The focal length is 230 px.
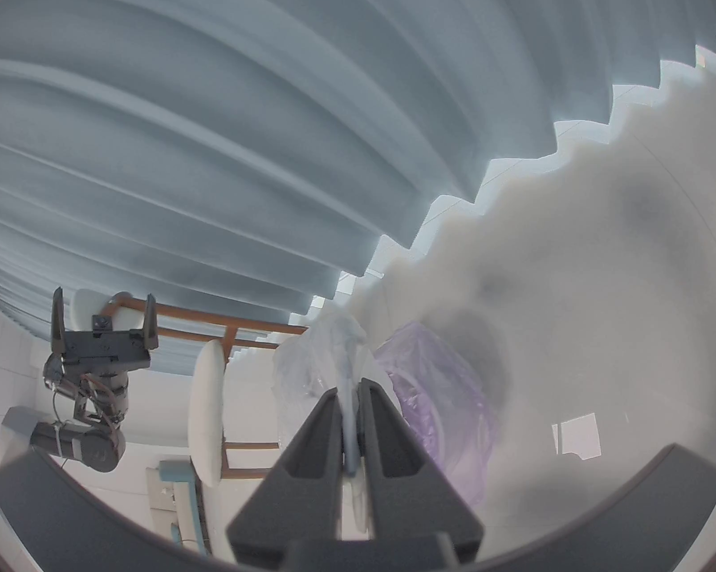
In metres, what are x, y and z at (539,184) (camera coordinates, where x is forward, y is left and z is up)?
(0.423, -0.428, 0.231)

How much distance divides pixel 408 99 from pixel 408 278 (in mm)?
465

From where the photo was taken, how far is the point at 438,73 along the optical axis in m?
0.292

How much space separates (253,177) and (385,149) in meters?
0.302

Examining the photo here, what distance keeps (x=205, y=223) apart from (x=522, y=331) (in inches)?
31.51

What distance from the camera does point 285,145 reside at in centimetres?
35.4

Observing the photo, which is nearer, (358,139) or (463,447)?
(463,447)

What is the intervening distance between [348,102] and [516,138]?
373mm

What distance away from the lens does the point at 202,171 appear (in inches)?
15.27

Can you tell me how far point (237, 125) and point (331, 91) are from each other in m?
0.165

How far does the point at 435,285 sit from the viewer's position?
1.954 feet

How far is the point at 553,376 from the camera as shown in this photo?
0.336 metres

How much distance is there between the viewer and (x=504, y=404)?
1.292 feet

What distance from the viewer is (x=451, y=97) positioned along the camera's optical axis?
1.111 feet

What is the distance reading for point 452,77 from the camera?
293 millimetres

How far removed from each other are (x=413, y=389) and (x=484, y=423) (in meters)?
0.133

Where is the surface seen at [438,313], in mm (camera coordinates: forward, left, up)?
(571, -205, -72)

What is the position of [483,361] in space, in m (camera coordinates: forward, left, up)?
(0.456, -0.273, -0.168)

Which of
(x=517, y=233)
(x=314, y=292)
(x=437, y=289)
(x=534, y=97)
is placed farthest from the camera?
(x=314, y=292)

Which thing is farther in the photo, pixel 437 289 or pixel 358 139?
pixel 437 289

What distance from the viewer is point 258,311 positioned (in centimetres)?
97.4

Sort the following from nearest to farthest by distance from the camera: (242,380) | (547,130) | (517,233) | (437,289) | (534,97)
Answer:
(534,97) < (547,130) < (517,233) < (437,289) < (242,380)

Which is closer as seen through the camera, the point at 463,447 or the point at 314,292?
the point at 463,447
